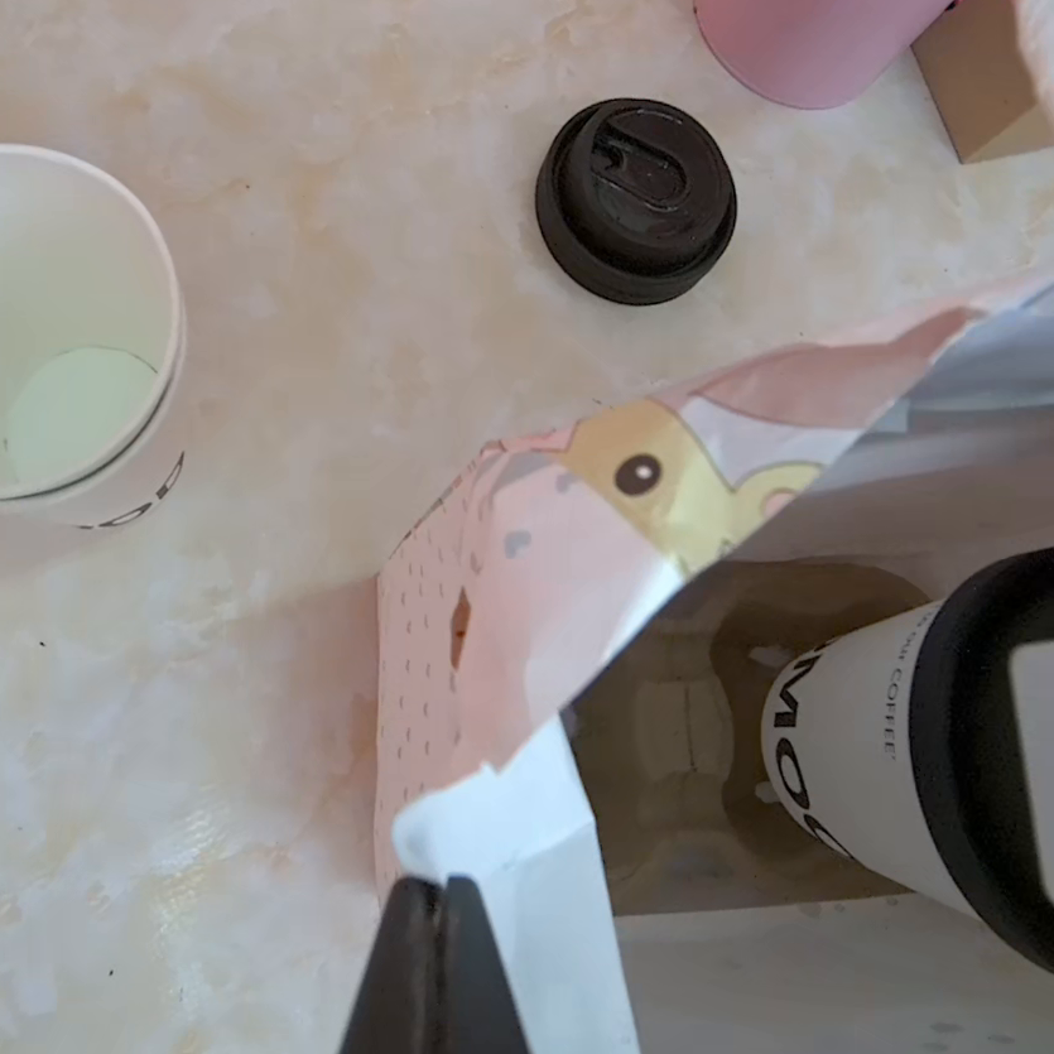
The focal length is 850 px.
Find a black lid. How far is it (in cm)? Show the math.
Location: (631, 187)
Edge pixels: (563, 128), (706, 271)
Size in the image = sqrt((706 - 563)^2 + (271 - 128)^2) = 202 px
Real size ≈ 8.6 cm
Distance = focal length * real size / size in the image = 850 * 8.6 / 202 = 36.2 cm
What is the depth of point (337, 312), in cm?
36.1
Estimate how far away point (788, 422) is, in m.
0.10
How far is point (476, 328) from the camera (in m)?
0.37
